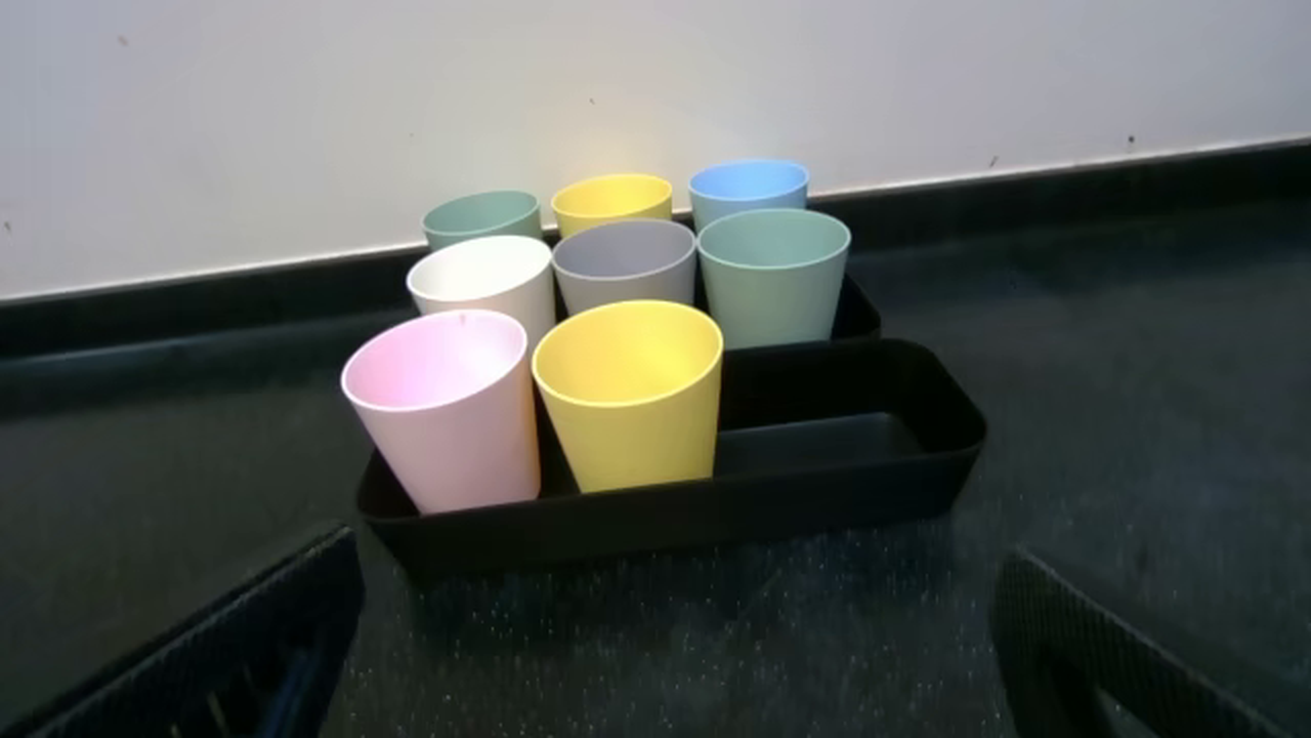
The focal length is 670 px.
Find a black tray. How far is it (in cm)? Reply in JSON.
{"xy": [853, 429], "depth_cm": 34.4}
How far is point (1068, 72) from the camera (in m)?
0.459
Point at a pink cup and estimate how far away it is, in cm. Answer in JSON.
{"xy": [435, 378], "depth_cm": 30.2}
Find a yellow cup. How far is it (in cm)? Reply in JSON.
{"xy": [629, 357], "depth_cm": 30.0}
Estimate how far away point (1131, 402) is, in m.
0.341
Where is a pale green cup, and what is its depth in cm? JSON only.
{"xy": [771, 249], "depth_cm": 37.6}
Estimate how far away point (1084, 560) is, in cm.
26.4
